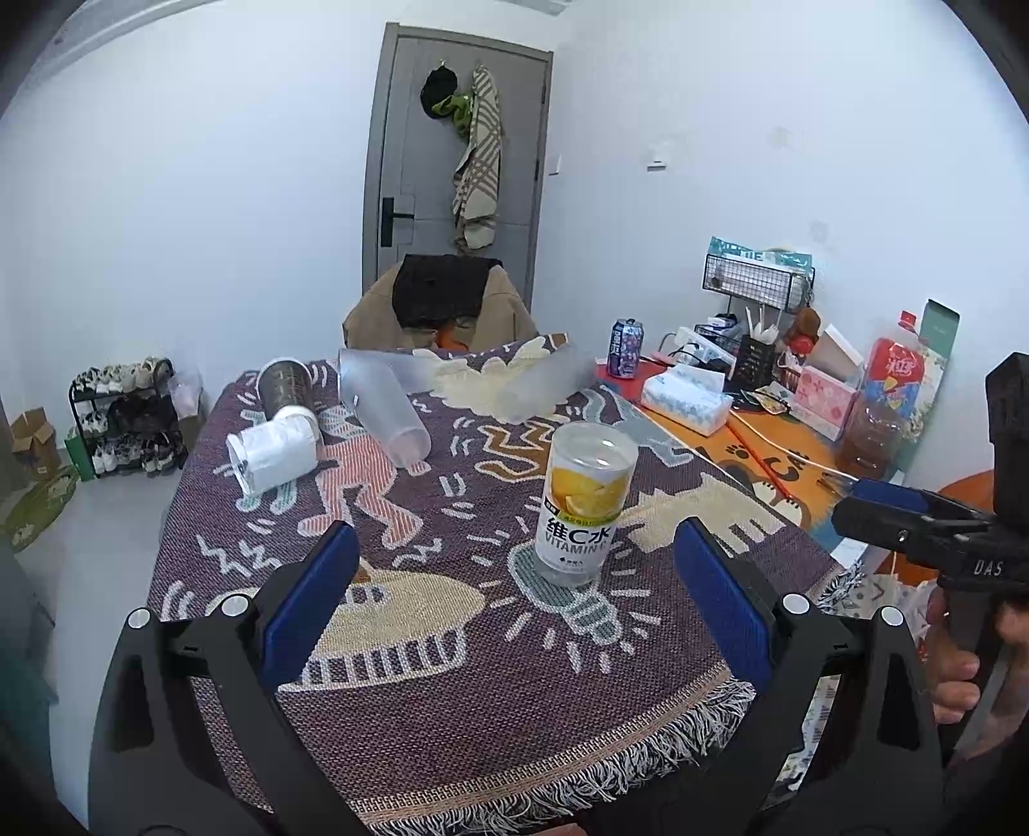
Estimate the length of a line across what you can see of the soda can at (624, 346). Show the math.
Physical size ≈ 12.1 cm
Endpoints: (619, 377), (630, 318)
Apparent size = √((630 − 619)² + (377 − 318)²) = 60 px
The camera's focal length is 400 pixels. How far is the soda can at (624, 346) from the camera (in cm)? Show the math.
Depth = focal length × physical size / apparent size = 400 × 12.1 / 60 = 80.7 cm
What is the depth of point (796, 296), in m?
0.720
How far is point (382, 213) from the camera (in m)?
1.606
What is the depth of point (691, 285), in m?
1.149
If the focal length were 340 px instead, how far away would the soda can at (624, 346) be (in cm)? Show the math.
Depth = focal length × physical size / apparent size = 340 × 12.1 / 60 = 68.6 cm
